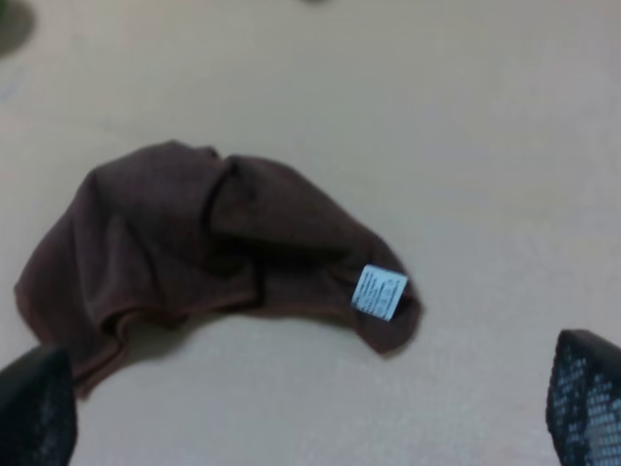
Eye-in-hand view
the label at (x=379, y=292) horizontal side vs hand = right
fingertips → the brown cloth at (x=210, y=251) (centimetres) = 23.6
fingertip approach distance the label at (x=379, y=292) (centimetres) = 21.0
